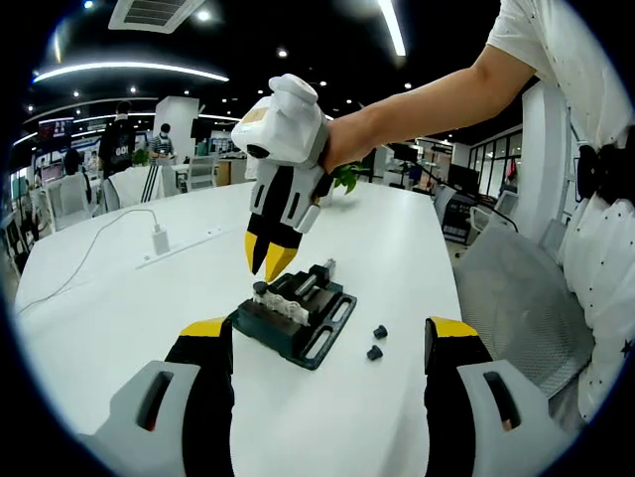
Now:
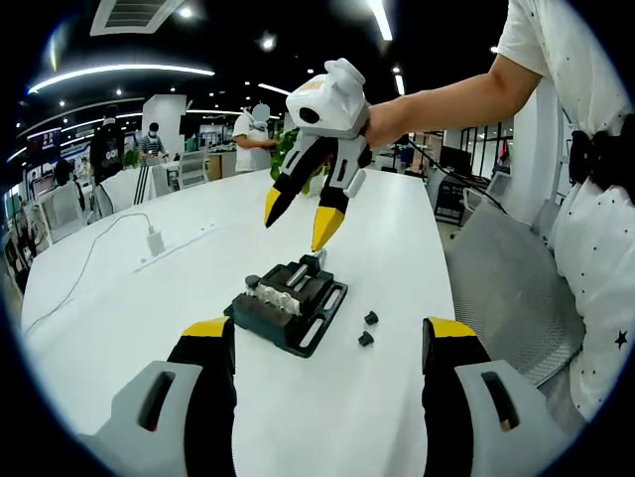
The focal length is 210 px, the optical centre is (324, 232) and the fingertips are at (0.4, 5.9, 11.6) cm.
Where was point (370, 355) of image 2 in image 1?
[378, 368]
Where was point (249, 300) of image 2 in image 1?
[255, 307]
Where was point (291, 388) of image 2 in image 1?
[296, 398]
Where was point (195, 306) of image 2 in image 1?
[198, 309]
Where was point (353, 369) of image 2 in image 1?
[360, 381]
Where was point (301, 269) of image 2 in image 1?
[310, 279]
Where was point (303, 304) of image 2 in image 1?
[311, 315]
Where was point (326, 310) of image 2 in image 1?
[335, 322]
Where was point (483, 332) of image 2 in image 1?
[490, 349]
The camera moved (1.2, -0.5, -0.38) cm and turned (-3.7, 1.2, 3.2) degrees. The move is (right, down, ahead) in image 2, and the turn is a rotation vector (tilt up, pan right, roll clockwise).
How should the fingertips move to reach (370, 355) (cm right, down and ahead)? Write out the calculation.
Same point in image 1: (378, 368)
Lens distortion: too large to triangulate
Depth by eye ≈ 22.3 cm
Right of the camera ≈ 5.7 cm
Down from the camera ≈ 15.2 cm
Offset = (right, down, depth) - fingertips = (5.7, 15.2, 22.3) - (0.4, 5.9, 11.6) = (5.3, 9.3, 10.7) cm
Between the fingers? no
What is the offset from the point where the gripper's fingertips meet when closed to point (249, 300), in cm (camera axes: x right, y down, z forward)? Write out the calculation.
Same point in image 1: (255, 307)
Lens distortion: small
With the camera's turn undone = (255, 307) rotated by (3.7, -1.2, -3.2) degrees = (255, 296)
Parallax in x = 255 - 249 = 6 px, too small to triangulate
Depth by eye ≈ 23.9 cm
Right of the camera ≈ -9.4 cm
Down from the camera ≈ 8.5 cm
Offset = (right, down, depth) - fingertips = (-9.4, 8.5, 23.9) - (0.4, 5.9, 11.6) = (-9.8, 2.6, 12.3) cm
Between the fingers? no
